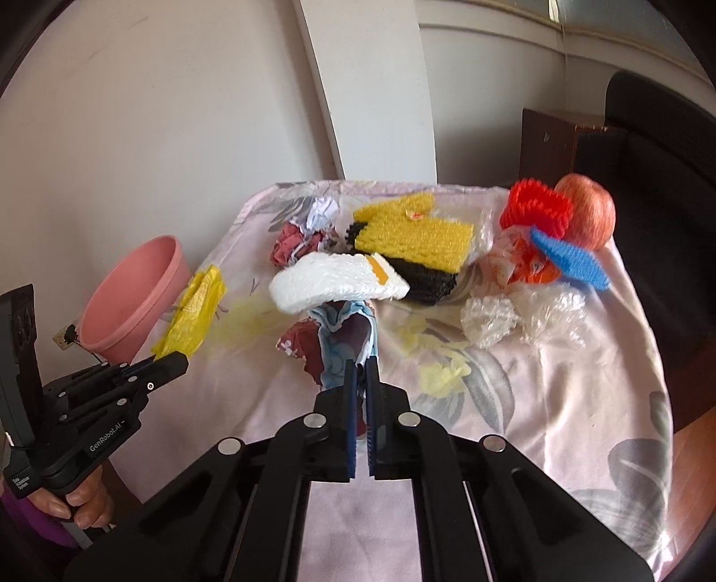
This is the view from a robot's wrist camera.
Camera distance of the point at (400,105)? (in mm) 559
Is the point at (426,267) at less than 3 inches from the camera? No
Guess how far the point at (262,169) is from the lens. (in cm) 66.6
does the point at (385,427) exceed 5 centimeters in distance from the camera Yes
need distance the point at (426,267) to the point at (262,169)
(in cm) 64.4
